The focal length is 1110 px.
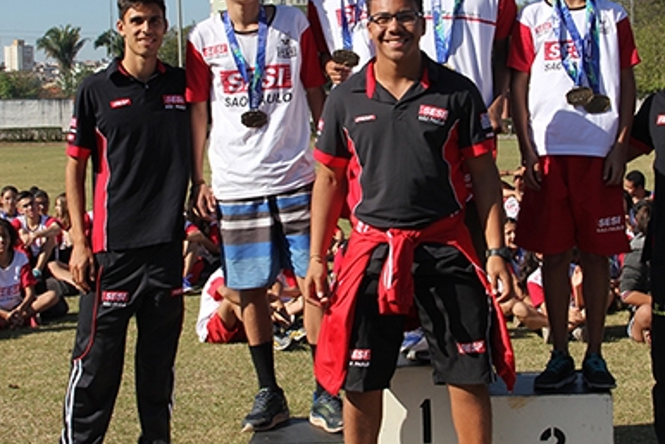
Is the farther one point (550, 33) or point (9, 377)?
point (9, 377)

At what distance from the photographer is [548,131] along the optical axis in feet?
17.9

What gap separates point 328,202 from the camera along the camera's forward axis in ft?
16.0

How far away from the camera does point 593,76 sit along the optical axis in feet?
17.8

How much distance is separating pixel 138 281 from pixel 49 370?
10.8 feet

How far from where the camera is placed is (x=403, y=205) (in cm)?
465

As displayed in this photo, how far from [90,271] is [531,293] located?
17.4ft

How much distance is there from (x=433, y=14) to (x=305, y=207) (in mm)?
1156

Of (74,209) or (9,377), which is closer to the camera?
(74,209)

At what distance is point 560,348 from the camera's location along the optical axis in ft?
18.1

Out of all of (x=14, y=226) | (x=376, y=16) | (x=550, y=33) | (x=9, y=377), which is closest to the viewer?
(x=376, y=16)

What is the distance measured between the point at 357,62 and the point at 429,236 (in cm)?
128

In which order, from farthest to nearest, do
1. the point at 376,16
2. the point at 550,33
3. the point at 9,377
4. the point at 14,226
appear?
the point at 14,226, the point at 9,377, the point at 550,33, the point at 376,16

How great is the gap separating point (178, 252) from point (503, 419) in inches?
69.4

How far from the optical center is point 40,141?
5681 cm

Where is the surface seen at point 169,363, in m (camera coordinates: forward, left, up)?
(5.60, 0.81, -0.70)

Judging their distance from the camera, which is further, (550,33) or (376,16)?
(550,33)

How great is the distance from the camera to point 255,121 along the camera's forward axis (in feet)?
18.3

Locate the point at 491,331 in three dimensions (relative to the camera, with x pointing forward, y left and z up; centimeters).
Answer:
(476, -68, -47)

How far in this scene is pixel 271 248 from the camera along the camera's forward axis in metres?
5.63

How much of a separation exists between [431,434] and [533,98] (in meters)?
1.73

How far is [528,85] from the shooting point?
5.53 m

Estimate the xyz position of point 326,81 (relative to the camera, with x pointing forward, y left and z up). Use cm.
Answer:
(577, 3, 73)
